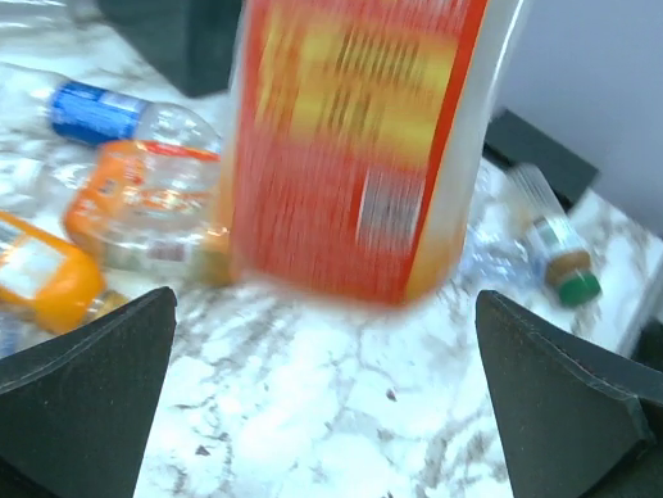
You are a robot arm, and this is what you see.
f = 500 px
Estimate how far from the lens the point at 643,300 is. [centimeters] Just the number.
56.3
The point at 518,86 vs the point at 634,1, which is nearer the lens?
point at 634,1
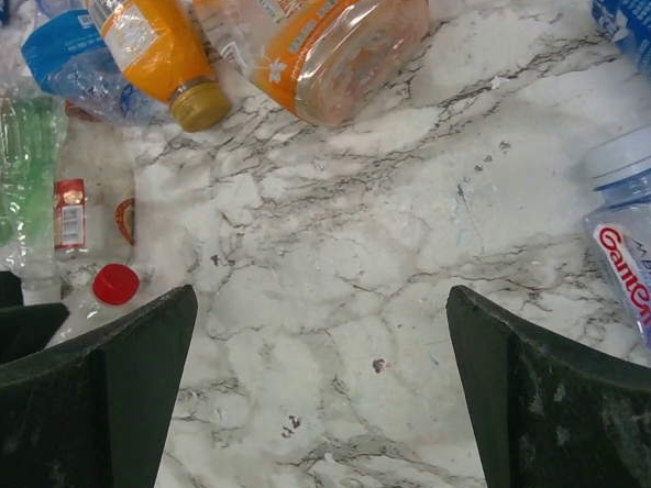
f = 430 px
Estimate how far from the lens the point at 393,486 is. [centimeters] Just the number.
27.2
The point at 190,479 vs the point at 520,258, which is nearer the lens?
point at 520,258
